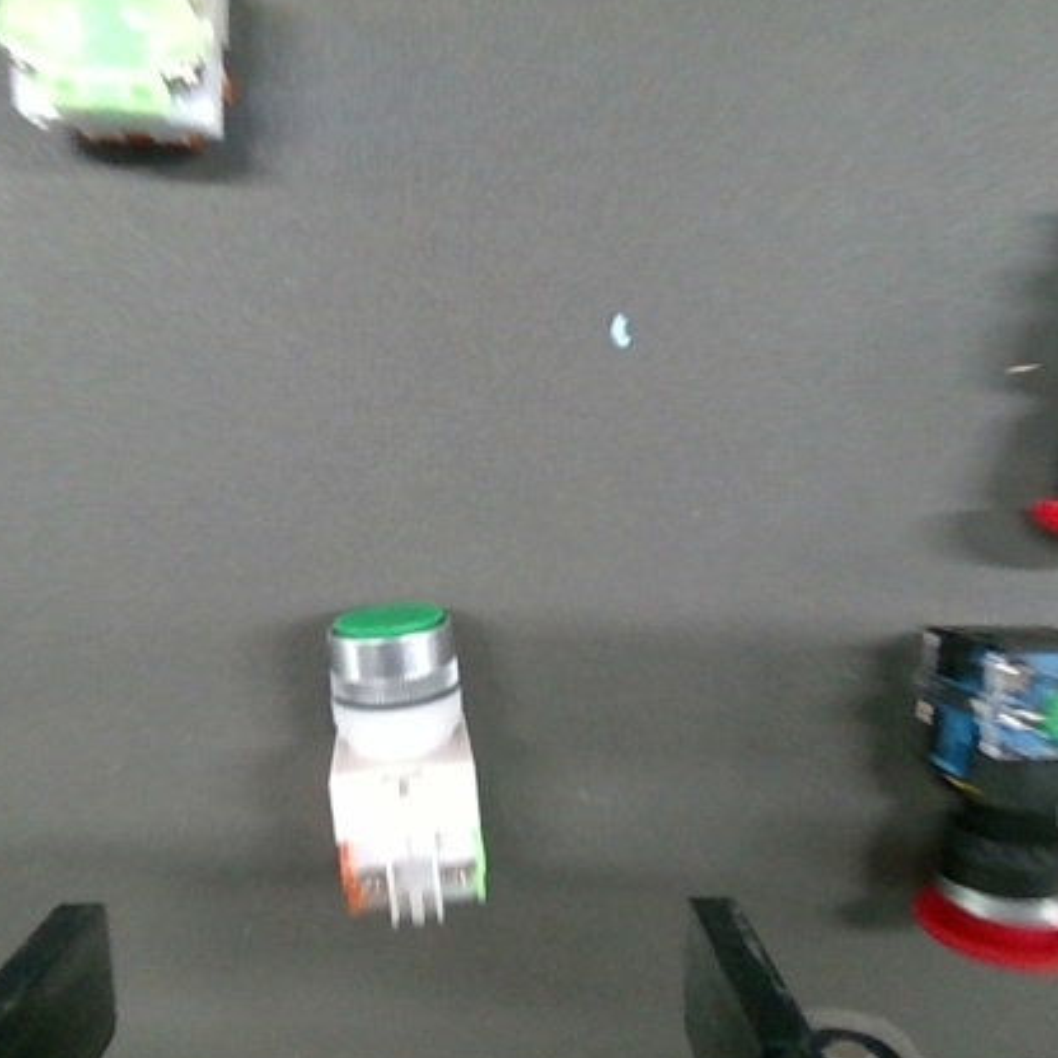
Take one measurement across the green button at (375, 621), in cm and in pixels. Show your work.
Physical size ~ 2.3 cm
Edges: (333, 624), (443, 617)
Size in the image = sqrt((443 - 333)**2 + (624 - 617)**2) = 110 px
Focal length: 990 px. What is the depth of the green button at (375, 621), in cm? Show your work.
Depth = focal length * physical size / size in the image = 990 * 2.3 / 110 = 20.7 cm
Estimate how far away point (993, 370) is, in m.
0.225
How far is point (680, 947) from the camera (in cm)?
25.2
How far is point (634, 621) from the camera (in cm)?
23.2
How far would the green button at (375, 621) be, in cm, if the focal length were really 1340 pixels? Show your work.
Depth = focal length * physical size / size in the image = 1340 * 2.3 / 110 = 28.0 cm
